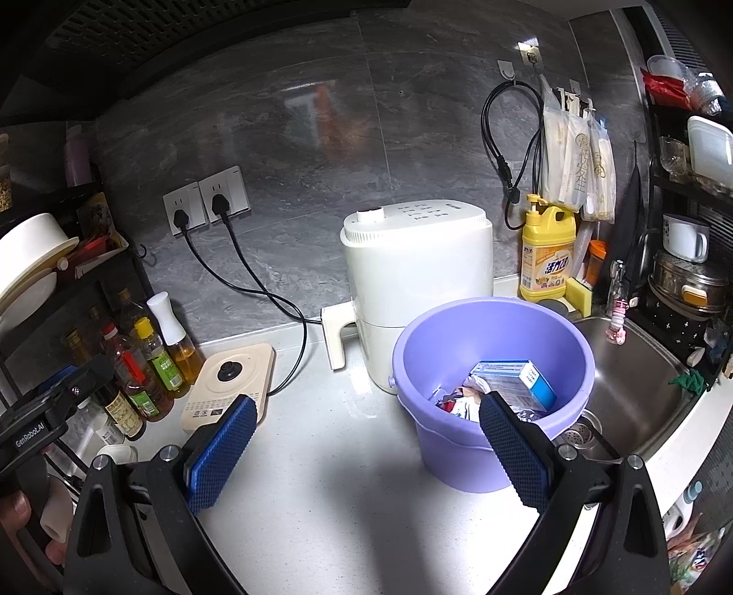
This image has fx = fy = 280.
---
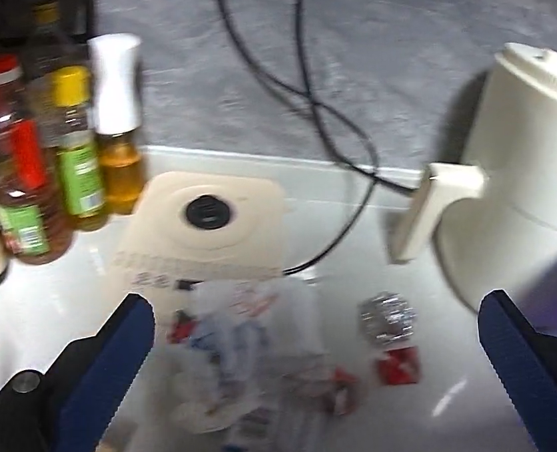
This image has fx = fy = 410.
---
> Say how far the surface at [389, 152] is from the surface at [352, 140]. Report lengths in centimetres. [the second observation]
5.3 cm.
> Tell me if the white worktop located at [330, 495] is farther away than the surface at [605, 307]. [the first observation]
Nope.
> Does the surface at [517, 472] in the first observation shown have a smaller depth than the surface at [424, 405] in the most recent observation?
Yep.
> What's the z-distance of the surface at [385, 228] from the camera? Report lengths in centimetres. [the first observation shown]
31.4 cm.
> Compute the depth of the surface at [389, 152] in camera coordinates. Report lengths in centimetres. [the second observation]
51.1 cm.
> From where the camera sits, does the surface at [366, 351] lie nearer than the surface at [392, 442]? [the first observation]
Nope.
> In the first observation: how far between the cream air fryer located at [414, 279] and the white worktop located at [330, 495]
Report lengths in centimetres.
28.6 cm.
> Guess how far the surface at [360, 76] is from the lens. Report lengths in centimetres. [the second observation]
45.0 cm.
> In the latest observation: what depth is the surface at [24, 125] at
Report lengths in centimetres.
31.4 cm.
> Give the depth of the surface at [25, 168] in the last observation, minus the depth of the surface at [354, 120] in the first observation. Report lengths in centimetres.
-7.6 cm.
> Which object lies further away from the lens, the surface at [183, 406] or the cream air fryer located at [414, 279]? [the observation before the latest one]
The surface at [183, 406].
